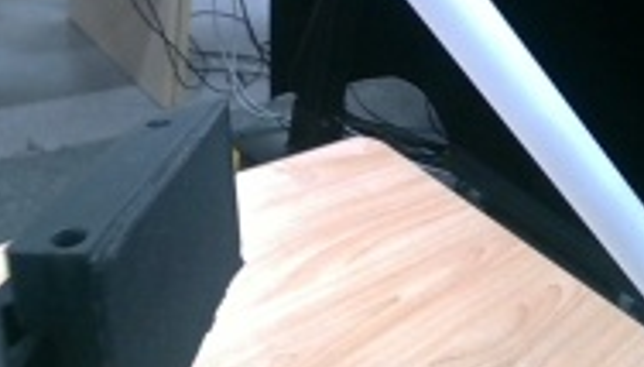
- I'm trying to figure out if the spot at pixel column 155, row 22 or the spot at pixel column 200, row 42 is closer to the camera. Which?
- the spot at pixel column 155, row 22
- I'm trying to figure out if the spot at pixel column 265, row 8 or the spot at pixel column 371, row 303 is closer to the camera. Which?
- the spot at pixel column 371, row 303
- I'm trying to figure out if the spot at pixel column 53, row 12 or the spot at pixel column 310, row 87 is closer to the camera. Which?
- the spot at pixel column 310, row 87
